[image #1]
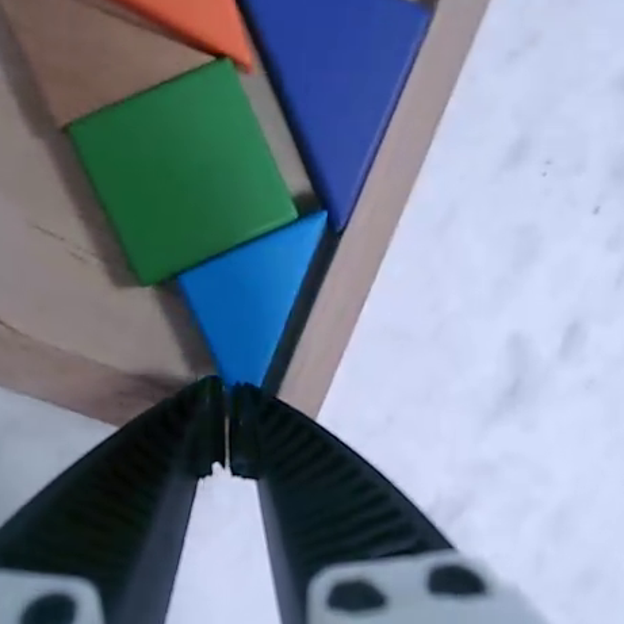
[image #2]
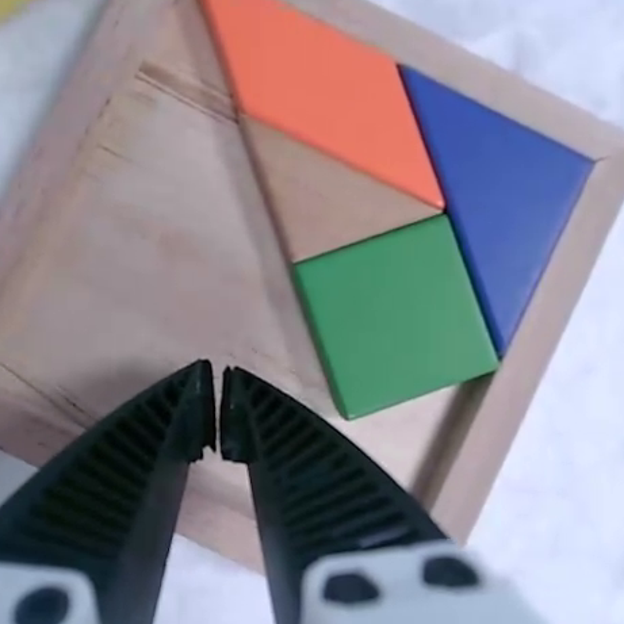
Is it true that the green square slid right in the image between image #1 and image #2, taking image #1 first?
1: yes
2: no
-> 1
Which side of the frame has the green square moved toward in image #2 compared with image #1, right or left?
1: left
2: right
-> 2
